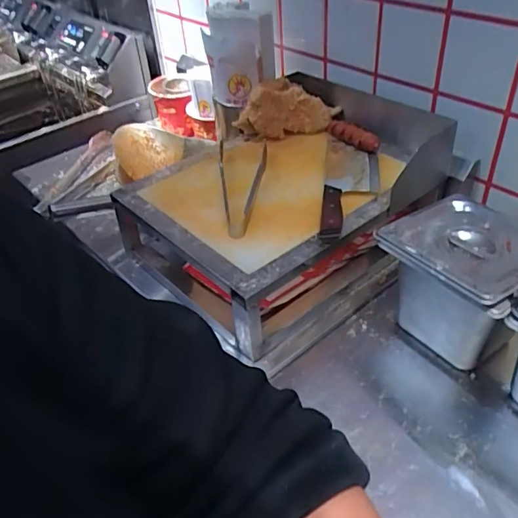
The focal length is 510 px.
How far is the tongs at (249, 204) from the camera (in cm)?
79.6
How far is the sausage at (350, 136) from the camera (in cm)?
87.2
